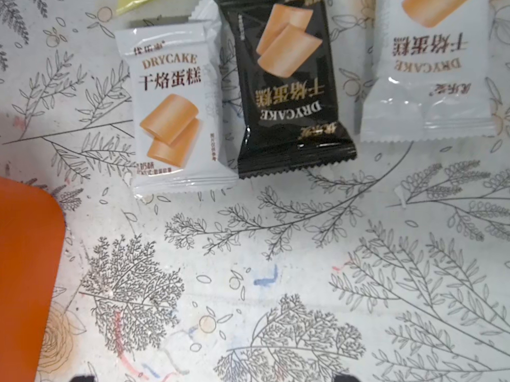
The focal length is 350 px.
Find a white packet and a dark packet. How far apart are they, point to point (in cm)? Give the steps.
White packet: pixel (428, 99), depth ≈ 15.3 cm
Dark packet: pixel (298, 135), depth ≈ 15.9 cm
Offset in the image plane ≈ 5.8 cm
Depth offset = 15.9 − 15.3 = 0.6 cm
Distance = √(offset in the image plane² + depth offset²) = √(5.8² + 0.6²) = 5.8 cm
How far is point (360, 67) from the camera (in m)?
0.169
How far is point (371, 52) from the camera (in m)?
0.168
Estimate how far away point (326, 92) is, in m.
0.156
